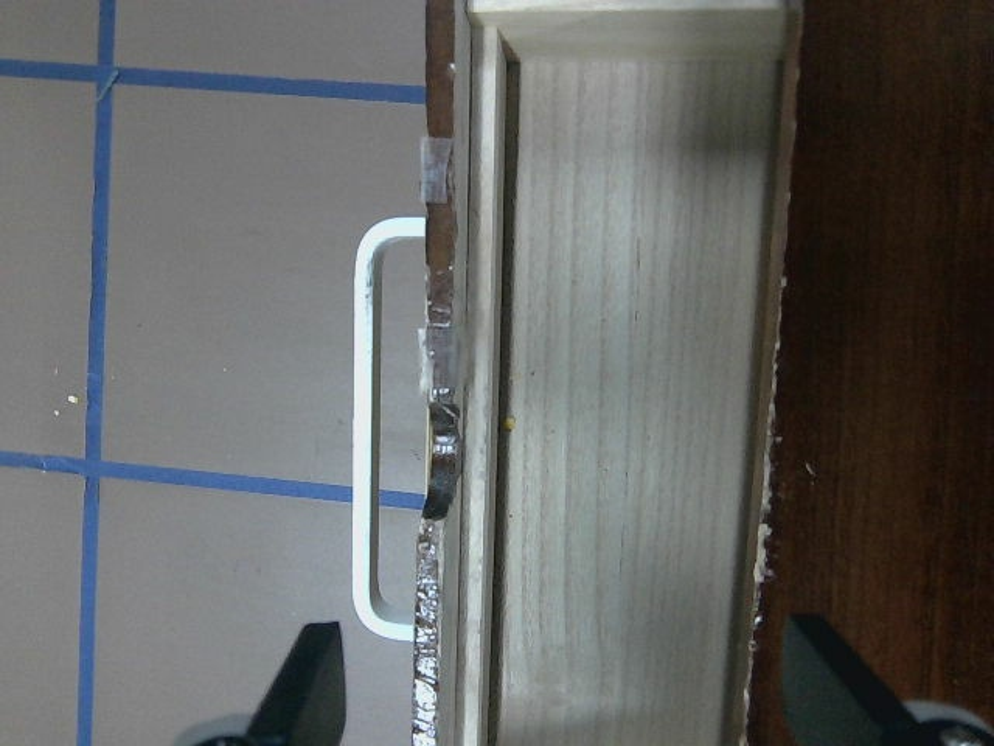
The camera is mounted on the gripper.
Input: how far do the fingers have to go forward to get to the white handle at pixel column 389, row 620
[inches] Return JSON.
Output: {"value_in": 4.9}
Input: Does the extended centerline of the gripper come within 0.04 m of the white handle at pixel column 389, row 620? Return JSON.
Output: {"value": false}
